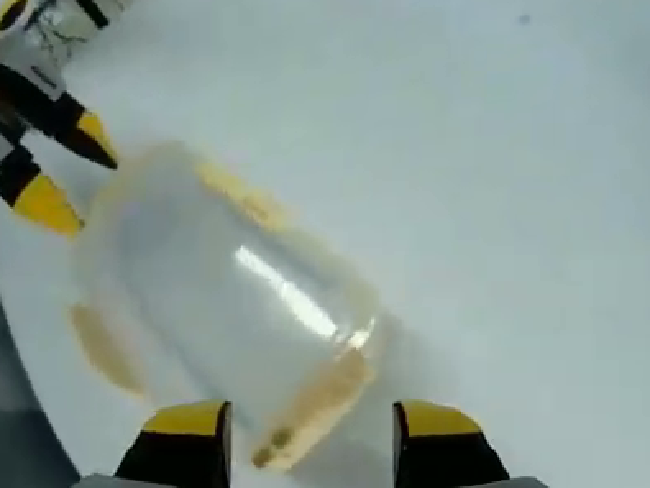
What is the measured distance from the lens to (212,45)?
350 millimetres

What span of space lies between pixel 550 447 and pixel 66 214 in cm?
31.9

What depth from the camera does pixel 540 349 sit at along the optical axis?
17.3 centimetres

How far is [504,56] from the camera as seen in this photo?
0.26 metres

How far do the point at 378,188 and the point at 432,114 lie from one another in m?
0.08

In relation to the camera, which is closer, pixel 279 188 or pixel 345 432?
pixel 345 432

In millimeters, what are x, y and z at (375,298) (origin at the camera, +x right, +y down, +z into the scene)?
(30, 33, 208)

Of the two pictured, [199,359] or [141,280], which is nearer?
[199,359]

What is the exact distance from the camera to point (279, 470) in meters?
0.18

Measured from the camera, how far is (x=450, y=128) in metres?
0.24

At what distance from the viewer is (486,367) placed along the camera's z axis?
0.18m

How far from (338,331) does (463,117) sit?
7.20 inches

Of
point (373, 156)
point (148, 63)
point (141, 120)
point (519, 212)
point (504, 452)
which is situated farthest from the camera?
point (148, 63)

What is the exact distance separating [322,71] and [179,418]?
0.29 m

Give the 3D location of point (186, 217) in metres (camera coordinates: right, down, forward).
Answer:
(-0.110, -0.021, 0.259)

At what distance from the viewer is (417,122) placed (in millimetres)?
247

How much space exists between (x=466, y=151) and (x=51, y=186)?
27.3cm

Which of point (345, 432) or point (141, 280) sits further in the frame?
point (141, 280)

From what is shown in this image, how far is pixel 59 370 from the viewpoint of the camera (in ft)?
0.77

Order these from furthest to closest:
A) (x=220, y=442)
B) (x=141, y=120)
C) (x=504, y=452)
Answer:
(x=141, y=120)
(x=504, y=452)
(x=220, y=442)

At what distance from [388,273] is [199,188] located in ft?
0.54

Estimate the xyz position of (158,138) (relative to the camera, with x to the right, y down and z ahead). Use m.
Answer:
(-0.164, -0.104, 0.304)

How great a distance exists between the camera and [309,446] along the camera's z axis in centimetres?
18.3
